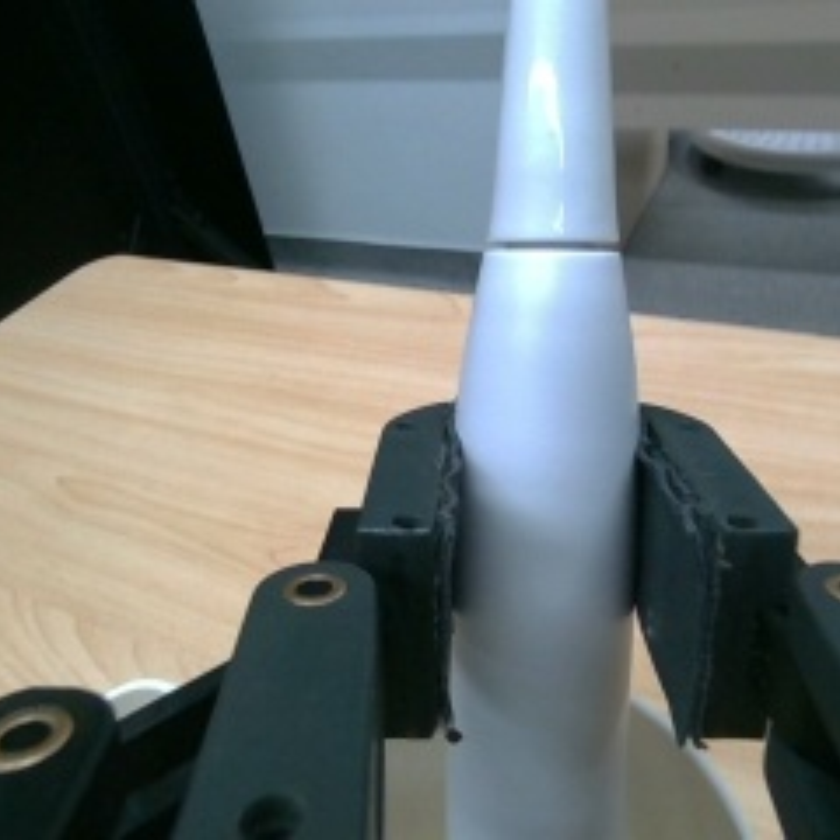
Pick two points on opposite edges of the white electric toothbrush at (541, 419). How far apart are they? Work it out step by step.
Actual size ≈ 2.2 cm
Edges: (456, 418), (634, 422)
Size in the image = √((634 − 456)² + (422 − 418)²) = 178 px
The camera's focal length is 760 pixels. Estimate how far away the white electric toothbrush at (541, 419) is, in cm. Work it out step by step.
Distance from the camera = focal length × actual size / size in the image = 760 × 2.2 / 178 = 9.4 cm
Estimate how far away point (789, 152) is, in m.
1.58
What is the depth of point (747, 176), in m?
1.76
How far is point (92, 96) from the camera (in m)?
1.21
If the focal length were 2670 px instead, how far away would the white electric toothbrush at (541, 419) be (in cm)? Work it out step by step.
Distance from the camera = focal length × actual size / size in the image = 2670 × 2.2 / 178 = 33.0 cm
